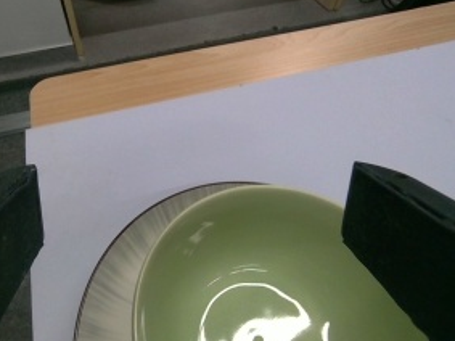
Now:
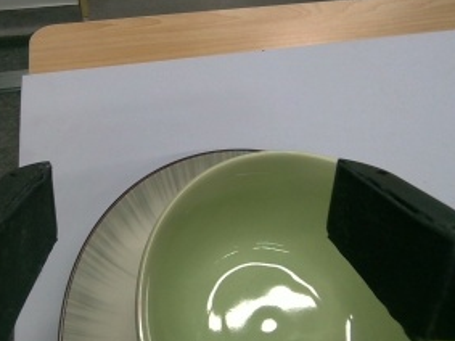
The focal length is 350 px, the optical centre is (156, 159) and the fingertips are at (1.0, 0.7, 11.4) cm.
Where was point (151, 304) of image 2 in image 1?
[147, 328]
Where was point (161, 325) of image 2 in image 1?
out of view
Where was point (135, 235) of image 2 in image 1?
[134, 268]
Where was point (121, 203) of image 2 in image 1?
[119, 240]
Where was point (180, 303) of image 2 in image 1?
[176, 326]
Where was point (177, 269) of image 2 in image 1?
[170, 296]
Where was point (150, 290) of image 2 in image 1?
[145, 315]
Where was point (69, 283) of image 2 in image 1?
[79, 317]
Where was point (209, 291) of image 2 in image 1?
[202, 313]
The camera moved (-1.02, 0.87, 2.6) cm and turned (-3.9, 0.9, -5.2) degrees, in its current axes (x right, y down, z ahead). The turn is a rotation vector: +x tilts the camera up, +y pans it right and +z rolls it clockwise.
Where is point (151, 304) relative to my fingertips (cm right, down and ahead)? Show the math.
Same point in image 1: (147, 328)
Lens distortion: small
Corrected for the turn = (147, 328) rotated by (3.9, -0.9, 5.2) degrees = (128, 298)
Disparity in x = 128 − 151 = -23 px
Pixels from centre = 128 − 156 = -28 px
Depth = (focal length × move right − pixels from centre × move ahead) / disparity = (350 × (-1.02) − (-28) × 2.6) / (-23) = (-357 − (-72.8)) / (-23) = -284.2 / (-23) = 12.4 cm
Right of the camera = (x − centre x) × depth / focal length = (151 − 156) × 12.4 / 350 = -0.2 cm
Down from the camera = (y − centre y) × depth / focal length = (304 − 159) × 12.4 / 350 = 5.1 cm
From the fingertips = (right, down, depth) − fingertips = (-0.2, 5.1, 12.4) − (1.0, 0.7, 11.4) = (-1.2, 4.4, 1.0) cm
Would closing now pinch that exact spot? no
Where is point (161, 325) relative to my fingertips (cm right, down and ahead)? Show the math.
Same point in image 1: out of view, so can't triangulate
Estimated depth ≈ 13.5 cm
Right of the camera = (x − centre x) × depth / focal length = (161 − 156) × 13.5 / 350 = 0.2 cm
Down from the camera = (y − centre y) × depth / focal length = (325 − 159) × 13.5 / 350 = 6.4 cm
From the fingertips = (right, down, depth) − fingertips = (0.2, 6.4, 13.5) − (1.0, 0.7, 11.4) = (-0.8, 5.7, 2.1) cm
Would closing now pinch that exact spot? no
